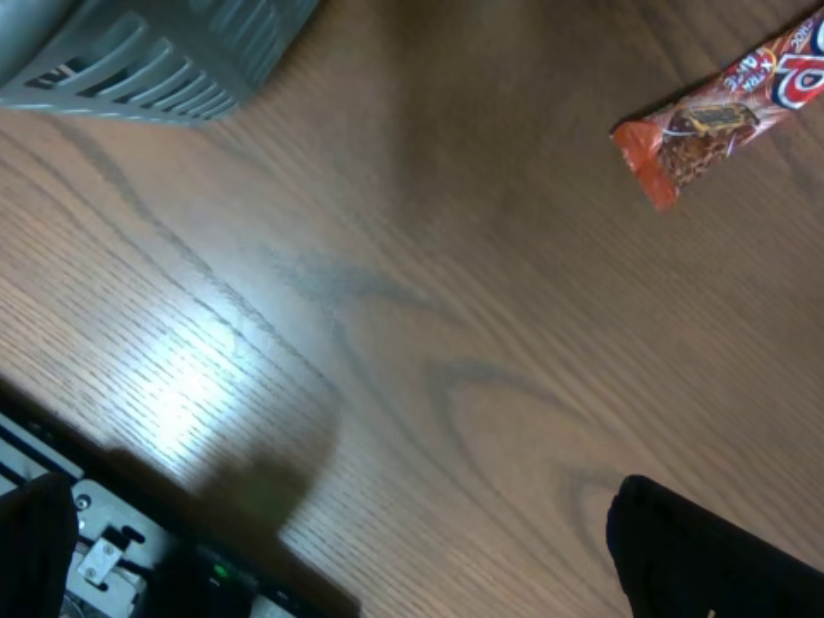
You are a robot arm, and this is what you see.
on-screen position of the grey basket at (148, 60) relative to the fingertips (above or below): above
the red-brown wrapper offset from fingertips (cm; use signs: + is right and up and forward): (+18.3, +2.1, +24.4)
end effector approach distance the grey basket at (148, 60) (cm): 8.4
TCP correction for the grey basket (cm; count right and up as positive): (-4.9, +6.7)
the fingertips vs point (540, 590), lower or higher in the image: higher
